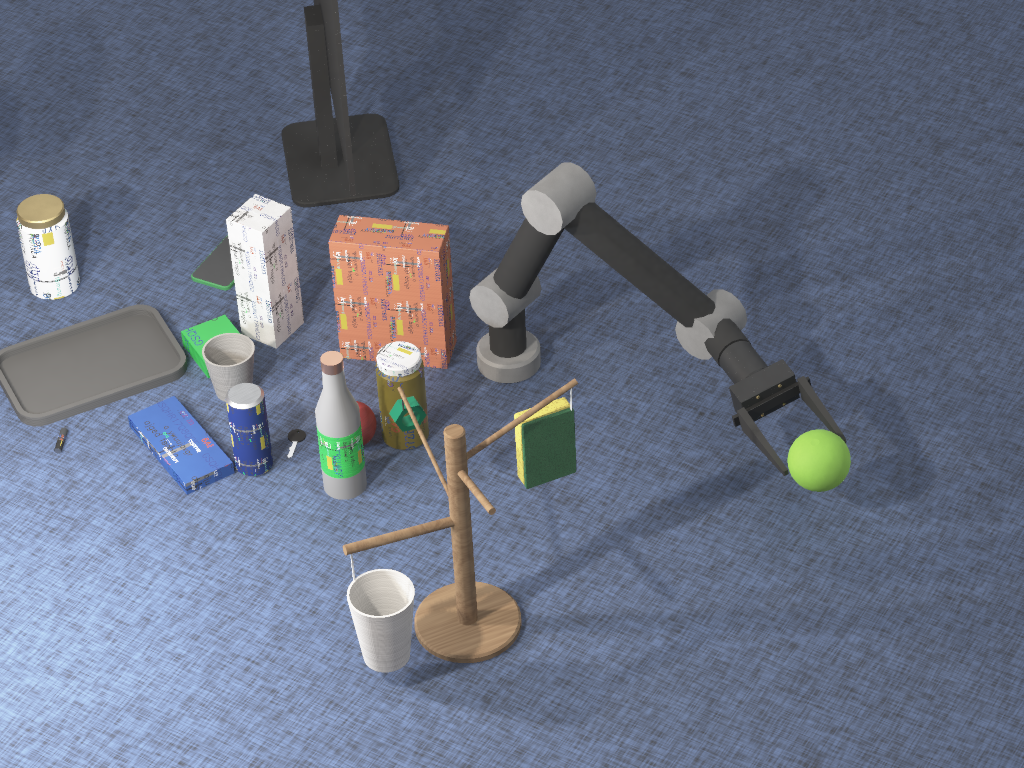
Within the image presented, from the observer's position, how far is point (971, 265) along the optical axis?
406.5 centimetres

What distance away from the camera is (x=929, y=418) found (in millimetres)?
3814

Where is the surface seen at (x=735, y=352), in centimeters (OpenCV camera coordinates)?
(30.8, -4.3, 373.8)

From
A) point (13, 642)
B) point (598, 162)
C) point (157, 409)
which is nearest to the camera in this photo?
point (13, 642)

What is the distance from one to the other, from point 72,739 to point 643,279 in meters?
0.99

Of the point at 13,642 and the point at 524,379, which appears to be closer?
the point at 13,642

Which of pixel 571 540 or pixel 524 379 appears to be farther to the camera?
pixel 524 379

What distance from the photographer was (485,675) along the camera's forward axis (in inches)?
136.98

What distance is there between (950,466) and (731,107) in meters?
0.90

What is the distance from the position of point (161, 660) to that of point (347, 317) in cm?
63.4

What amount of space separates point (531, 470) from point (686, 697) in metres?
0.35

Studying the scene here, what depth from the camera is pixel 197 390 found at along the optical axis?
3.92m

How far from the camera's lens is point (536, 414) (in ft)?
11.11

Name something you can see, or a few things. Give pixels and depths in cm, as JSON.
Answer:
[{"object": "monitor", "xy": [320, 134], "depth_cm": 424.7}, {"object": "key", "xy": [295, 439], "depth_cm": 382.7}]

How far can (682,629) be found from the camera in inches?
138.84

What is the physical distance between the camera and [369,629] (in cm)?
337.0

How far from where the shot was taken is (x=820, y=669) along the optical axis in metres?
3.46

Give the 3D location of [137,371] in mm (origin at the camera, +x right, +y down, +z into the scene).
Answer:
(-545, -18, 3951)
